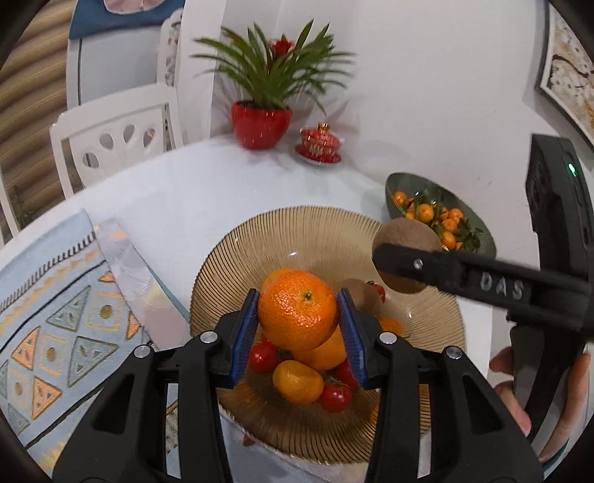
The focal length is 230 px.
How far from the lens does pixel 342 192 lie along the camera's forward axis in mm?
476

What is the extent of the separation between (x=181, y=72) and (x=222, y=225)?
577 mm

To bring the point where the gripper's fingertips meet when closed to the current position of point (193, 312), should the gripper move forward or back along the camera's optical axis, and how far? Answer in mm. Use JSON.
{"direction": "forward", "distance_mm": 24}

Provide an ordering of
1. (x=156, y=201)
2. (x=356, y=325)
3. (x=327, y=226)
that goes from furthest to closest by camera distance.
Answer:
(x=156, y=201) → (x=327, y=226) → (x=356, y=325)

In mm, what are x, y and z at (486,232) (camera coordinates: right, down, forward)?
(403, -13, 363)

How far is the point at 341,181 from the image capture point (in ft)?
1.68

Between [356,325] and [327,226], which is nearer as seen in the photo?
[356,325]

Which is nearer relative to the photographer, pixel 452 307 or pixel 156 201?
pixel 452 307

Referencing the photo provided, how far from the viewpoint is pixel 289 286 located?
4.21 inches

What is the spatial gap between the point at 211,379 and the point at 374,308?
0.20 metres

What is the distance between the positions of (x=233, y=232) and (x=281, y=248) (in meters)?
0.07

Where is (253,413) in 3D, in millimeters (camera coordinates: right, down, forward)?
(-32, 130, 131)

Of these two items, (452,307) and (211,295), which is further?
(452,307)

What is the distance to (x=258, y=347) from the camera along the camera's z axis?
0.587ft

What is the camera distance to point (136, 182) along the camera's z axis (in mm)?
364

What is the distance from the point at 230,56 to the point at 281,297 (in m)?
0.51

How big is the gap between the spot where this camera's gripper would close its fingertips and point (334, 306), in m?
0.03

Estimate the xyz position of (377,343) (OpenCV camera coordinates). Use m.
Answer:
(0.029, 0.038, 0.073)

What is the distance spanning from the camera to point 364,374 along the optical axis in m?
0.06

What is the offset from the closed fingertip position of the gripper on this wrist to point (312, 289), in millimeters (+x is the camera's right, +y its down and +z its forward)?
(8, -10, -23)

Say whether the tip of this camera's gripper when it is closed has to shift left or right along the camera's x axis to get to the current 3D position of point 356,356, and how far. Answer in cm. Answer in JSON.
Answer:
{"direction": "right", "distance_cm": 2.2}

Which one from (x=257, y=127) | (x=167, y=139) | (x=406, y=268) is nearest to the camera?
(x=406, y=268)

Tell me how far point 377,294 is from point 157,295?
0.781 feet

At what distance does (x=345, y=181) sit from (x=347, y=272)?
296 millimetres

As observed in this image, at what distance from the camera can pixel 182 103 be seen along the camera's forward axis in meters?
0.56

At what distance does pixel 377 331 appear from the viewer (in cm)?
8.3

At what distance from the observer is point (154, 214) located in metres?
0.32
